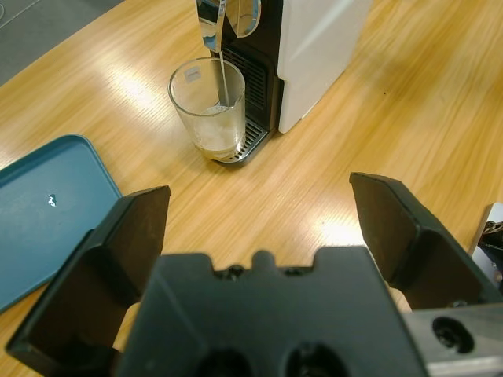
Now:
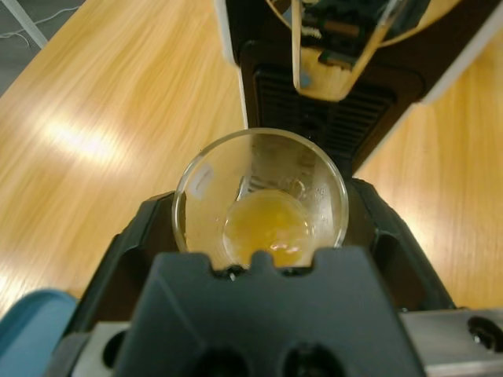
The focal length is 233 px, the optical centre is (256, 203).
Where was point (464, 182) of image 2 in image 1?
[351, 162]
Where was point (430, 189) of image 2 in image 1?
[325, 159]
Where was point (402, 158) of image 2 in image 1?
[318, 136]
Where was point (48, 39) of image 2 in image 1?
out of view
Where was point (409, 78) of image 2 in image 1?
[266, 59]
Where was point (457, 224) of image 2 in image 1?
[331, 183]
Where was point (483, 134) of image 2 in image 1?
[384, 139]
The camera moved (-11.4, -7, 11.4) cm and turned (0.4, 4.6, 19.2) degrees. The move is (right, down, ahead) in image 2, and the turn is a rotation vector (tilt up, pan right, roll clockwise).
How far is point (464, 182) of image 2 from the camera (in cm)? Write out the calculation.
Match in image 1: (351, 162)
Lens distortion: small
Without the rotation = (351, 162) rotated by (-0.4, -4.6, -19.2) degrees = (312, 140)
Parallax in x = 312 − 464 = -152 px
Pixels from centre = 312 − 256 = 56 px
Depth = (focal length × move right − pixels from centre × move ahead) / parallax = (233 × (-11.4) − 56 × 11.4) / (-152) = (-2656.2 − 638.4) / (-152) = -3294.6 / (-152) = 21.7 cm
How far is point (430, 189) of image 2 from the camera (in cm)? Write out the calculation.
Match in image 1: (325, 159)
Lens distortion: small
Without the rotation = (325, 159) rotated by (-0.4, -4.6, -19.2) degrees = (288, 145)
Parallax in x = 288 − 430 = -142 px
Pixels from centre = 288 − 256 = 32 px
Depth = (focal length × move right − pixels from centre × move ahead) / parallax = (233 × (-11.4) − 32 × 11.4) / (-142) = (-2656.2 − 364.8) / (-142) = -3021 / (-142) = 21.3 cm
